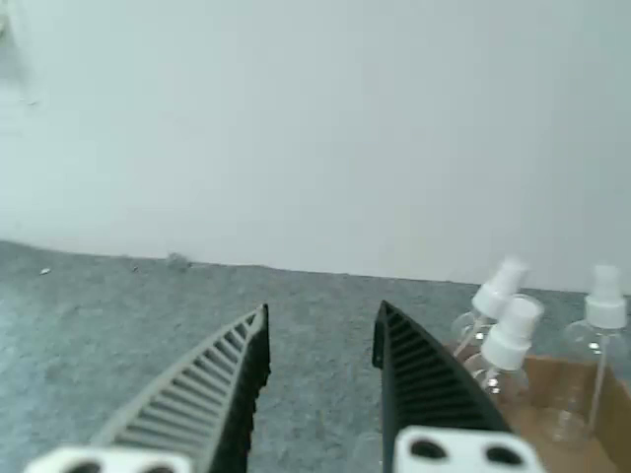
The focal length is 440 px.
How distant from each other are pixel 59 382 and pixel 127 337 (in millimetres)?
69

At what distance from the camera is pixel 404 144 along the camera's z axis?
479 mm

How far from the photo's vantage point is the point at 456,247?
52.9cm

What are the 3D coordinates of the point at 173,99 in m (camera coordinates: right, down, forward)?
(-0.149, -0.147, 0.470)

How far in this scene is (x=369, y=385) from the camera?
1.257 ft

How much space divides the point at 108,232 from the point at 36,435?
0.275m

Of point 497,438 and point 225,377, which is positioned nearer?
point 497,438

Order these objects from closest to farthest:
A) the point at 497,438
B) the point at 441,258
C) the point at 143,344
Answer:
the point at 497,438
the point at 143,344
the point at 441,258

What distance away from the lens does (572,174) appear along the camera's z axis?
0.483 m

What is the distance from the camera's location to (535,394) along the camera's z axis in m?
0.364

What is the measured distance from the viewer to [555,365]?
0.349 metres

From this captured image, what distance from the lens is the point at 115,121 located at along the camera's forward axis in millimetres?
485

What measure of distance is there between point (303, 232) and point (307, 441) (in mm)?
257

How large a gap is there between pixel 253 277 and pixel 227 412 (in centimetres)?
45.1

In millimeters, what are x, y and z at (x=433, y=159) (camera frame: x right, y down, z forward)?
(130, -86, 484)

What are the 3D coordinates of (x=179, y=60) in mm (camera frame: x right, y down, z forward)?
(-136, -180, 453)

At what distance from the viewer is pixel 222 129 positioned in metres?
0.482

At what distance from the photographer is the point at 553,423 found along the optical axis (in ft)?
1.160

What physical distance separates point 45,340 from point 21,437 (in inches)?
4.52

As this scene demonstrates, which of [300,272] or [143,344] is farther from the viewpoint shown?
[300,272]

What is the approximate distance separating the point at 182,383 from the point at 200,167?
0.435 metres

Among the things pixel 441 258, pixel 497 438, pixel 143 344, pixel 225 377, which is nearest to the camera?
pixel 497 438

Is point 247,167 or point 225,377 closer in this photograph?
point 225,377
